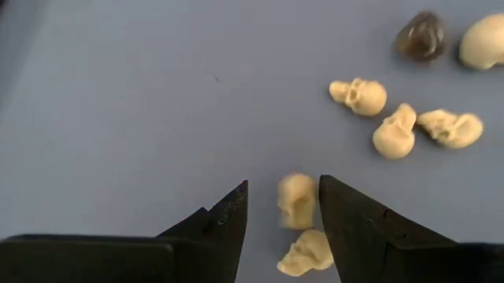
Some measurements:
Q1. How wide does the hand have to open to take the cream skulls @ (358, 97), in cm?
A1. roughly 1.5 centimeters

Q2. Next: overall length of the cream skulls @ (358, 97). Answer in cm.
A2. roughly 2.5 centimeters

Q3. Camera-to-cream skulls @ (358, 97) range, in cm?
A3. roughly 11.2 centimeters

